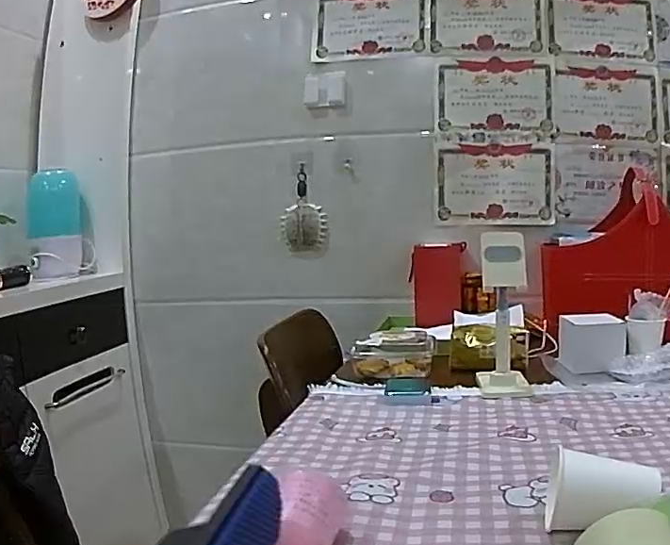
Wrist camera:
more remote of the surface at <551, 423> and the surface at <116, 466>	the surface at <116, 466>
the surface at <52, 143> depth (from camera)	1.5 meters
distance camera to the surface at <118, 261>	1.5 meters
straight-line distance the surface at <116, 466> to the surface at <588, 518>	1.3 meters
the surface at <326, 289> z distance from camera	1.4 meters
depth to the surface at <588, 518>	0.4 meters
